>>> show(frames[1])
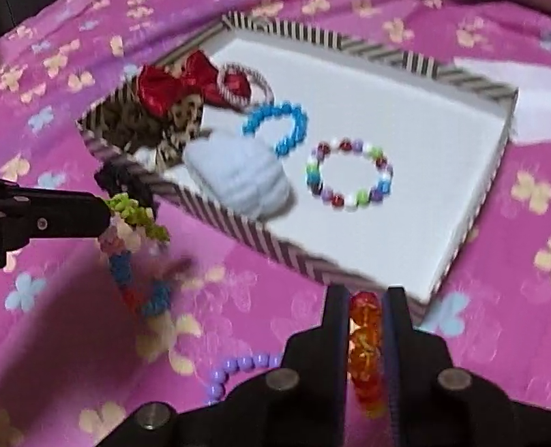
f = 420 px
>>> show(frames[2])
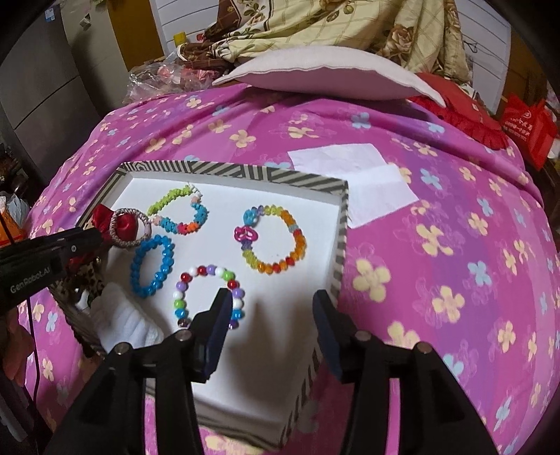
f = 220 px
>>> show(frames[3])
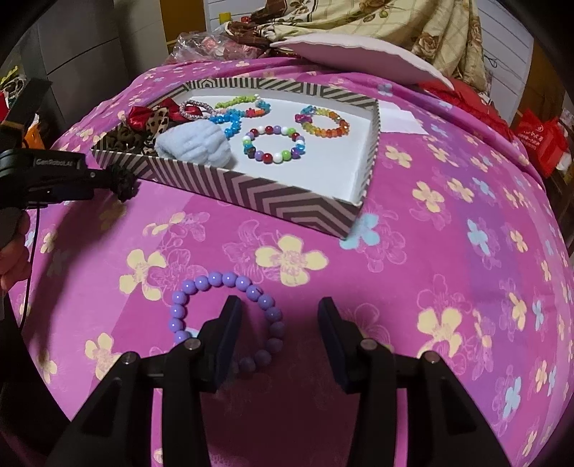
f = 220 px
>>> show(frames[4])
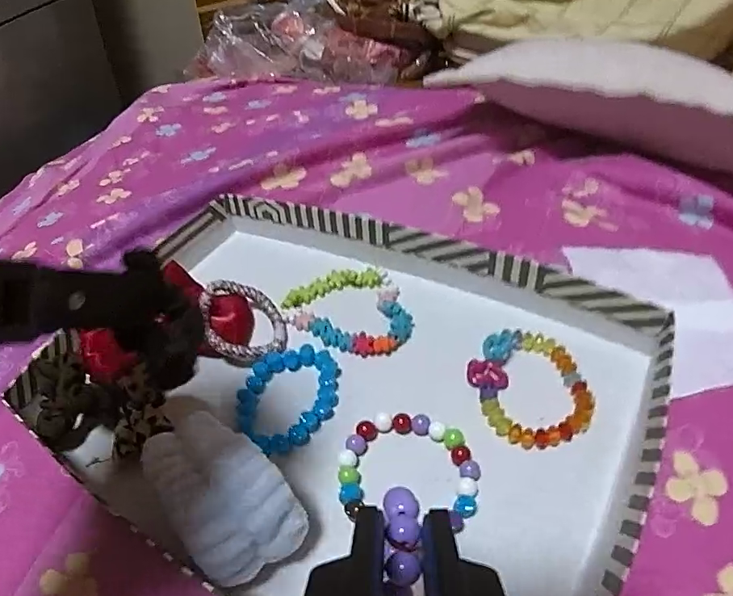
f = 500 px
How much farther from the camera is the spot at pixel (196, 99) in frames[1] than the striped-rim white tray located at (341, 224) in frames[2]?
13.2 centimeters

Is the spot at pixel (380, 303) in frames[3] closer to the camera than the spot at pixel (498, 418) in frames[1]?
No

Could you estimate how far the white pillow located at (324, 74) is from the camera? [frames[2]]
27.6 centimeters

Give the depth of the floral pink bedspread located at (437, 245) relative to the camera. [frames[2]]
18.1 centimeters

